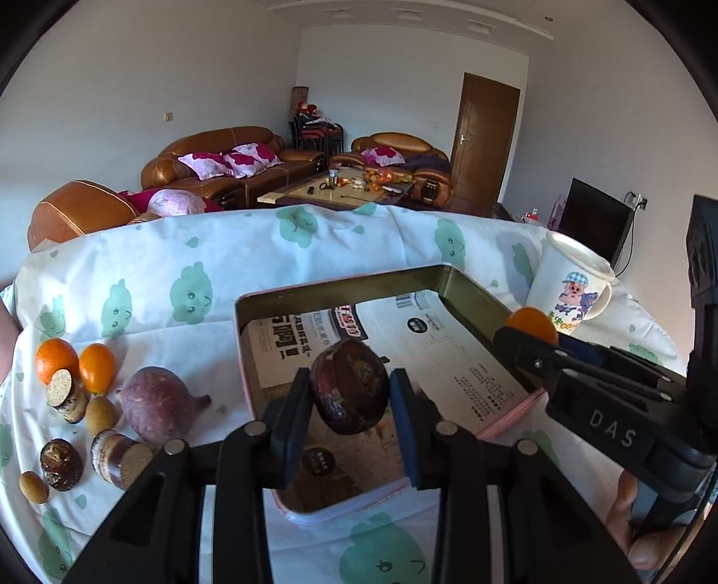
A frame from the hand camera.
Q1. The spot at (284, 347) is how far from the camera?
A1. 0.20m

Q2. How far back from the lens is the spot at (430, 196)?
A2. 3.01m

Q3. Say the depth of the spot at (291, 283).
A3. 0.26m

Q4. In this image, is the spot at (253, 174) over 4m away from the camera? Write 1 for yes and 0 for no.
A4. 0

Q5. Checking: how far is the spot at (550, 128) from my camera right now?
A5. 2.10m

